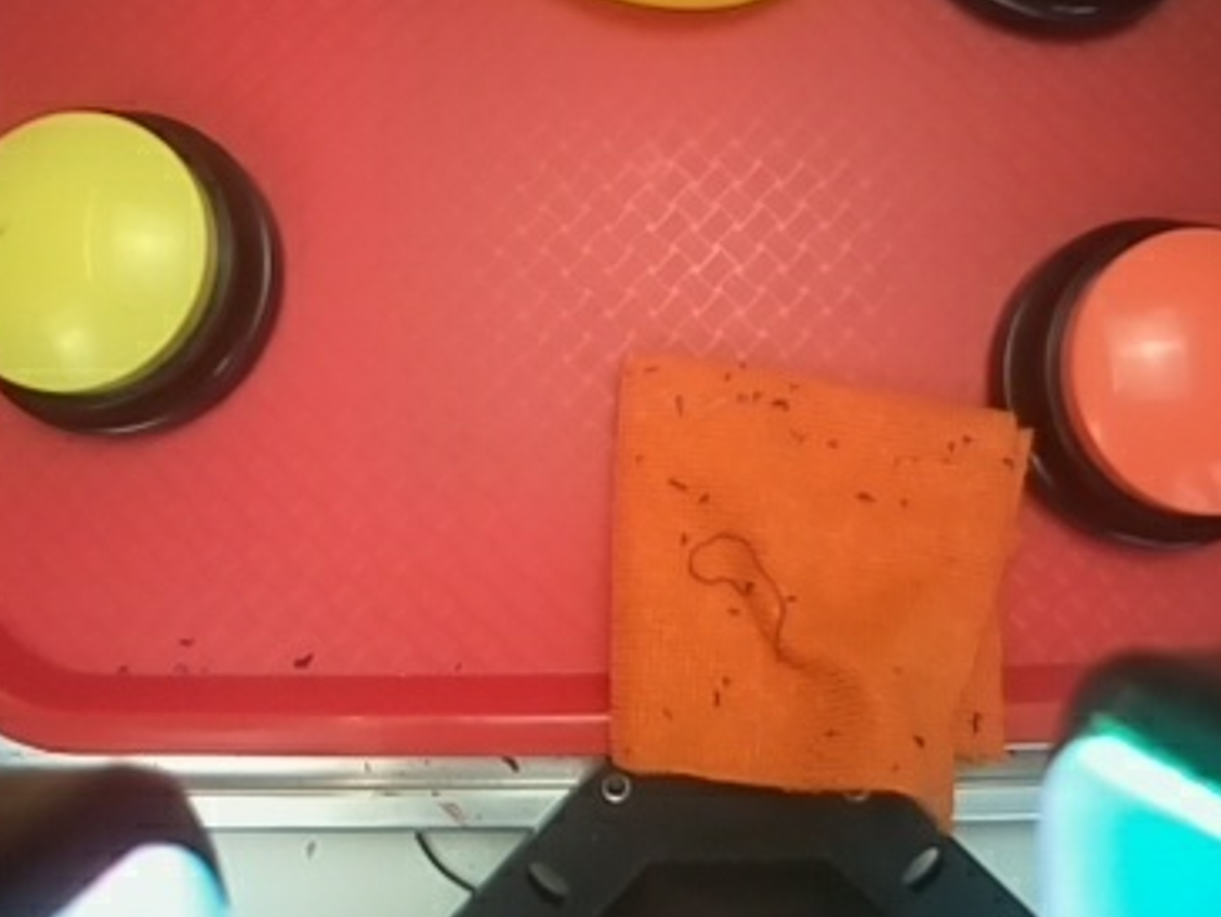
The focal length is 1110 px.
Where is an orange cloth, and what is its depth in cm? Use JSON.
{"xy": [807, 577], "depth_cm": 27.3}
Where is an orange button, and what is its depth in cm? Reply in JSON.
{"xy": [1195, 366], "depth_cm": 26.6}
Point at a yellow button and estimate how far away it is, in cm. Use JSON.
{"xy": [81, 252], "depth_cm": 26.2}
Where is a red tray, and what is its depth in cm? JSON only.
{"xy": [463, 353], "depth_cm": 29.6}
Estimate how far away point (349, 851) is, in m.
0.29
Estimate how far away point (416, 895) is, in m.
0.29
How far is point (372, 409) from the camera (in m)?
0.29
